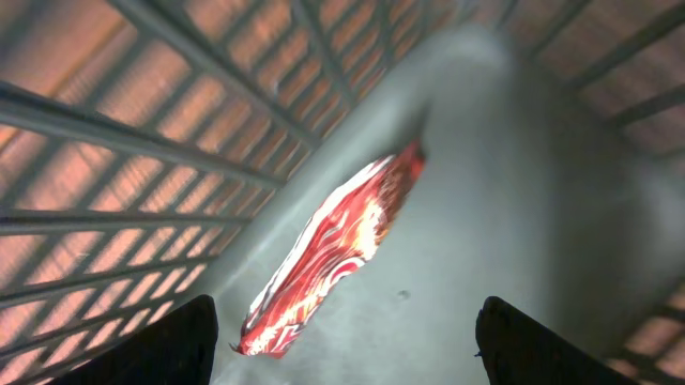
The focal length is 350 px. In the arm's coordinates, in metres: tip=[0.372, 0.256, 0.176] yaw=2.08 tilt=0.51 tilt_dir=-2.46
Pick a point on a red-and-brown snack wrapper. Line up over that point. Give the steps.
Red-and-brown snack wrapper: at (274, 319)
Spot straight below the gripper: (364, 251)
Error right in the picture ≈ -0.064 m
Error up in the picture ≈ -0.049 m
Picture right, in the arm's axes = (cos(yaw), sin(yaw)) = (cos(2.08), sin(2.08)) = (-0.487, 0.873)
Picture up, in the arm's axes = (-sin(yaw), cos(yaw)) = (-0.873, -0.487)
Move = error right * picture right + error up * picture up = -0.064 * (-0.487, 0.873) + (-0.049) * (-0.873, -0.487) = (0.074, -0.032) m
Goal = tip + move = (0.372, 0.256) + (0.074, -0.032) = (0.446, 0.224) m
Distance to move = sqrt(0.074^2 + (-0.032)^2) = 0.081 m
Lined up before moving (within 0.02 m)? 0.081 >= 0.02, so no
